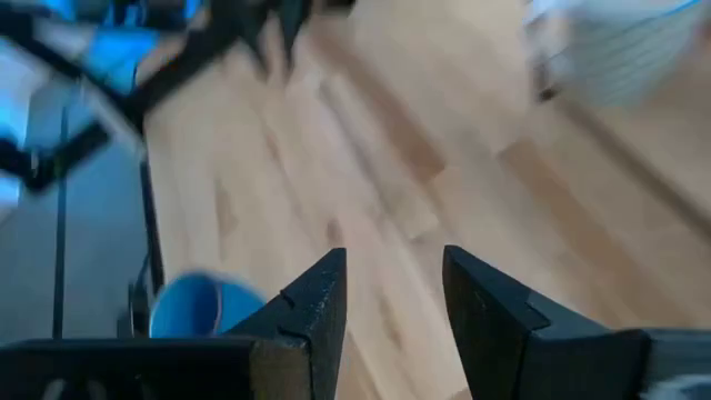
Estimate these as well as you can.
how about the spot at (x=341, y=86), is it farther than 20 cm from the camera yes
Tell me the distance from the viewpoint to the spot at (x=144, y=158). 62.7 cm
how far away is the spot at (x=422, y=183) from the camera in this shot 40.1 cm
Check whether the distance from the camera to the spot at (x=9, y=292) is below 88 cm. no
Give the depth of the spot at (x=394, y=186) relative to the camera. 41.3 cm
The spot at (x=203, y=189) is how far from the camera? 53.7 cm
